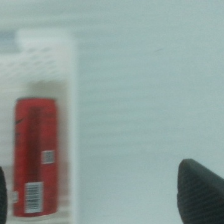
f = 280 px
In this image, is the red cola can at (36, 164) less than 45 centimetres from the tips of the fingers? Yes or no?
yes
